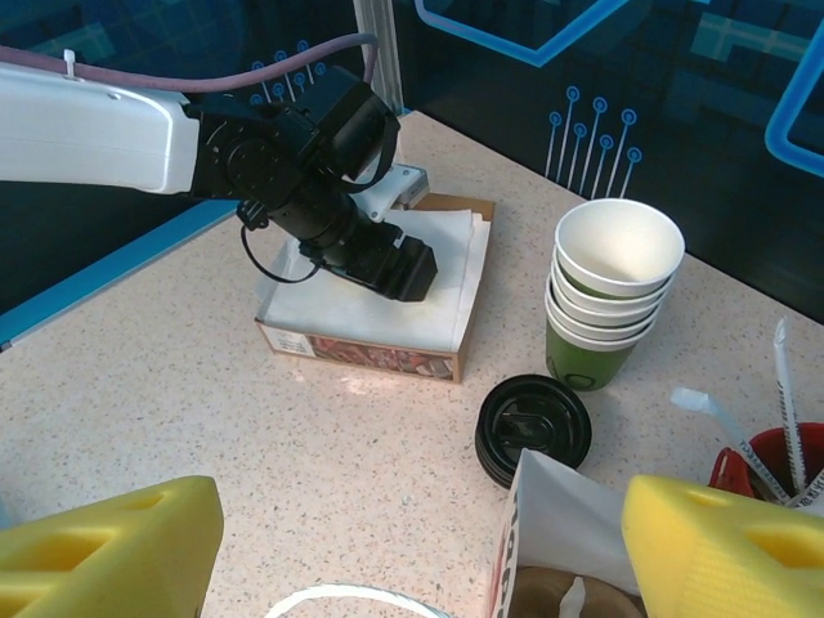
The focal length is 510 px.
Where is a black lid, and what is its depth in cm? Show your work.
Pixel: (533, 412)
Endpoints: (475, 442), (585, 410)
Apparent size = √((585 − 475)² + (442 − 410)²) = 115 px
Physical size ≈ 9.3 cm
Distance = focal length × physical size ÷ apparent size = 510 × 9.3 ÷ 115 = 41.2 cm
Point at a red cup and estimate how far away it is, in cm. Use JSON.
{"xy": [730, 473], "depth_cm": 33.0}
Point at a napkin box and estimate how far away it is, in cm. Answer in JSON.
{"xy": [404, 361], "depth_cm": 48.7}
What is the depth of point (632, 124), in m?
0.540
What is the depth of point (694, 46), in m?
0.448
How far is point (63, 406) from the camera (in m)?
0.530
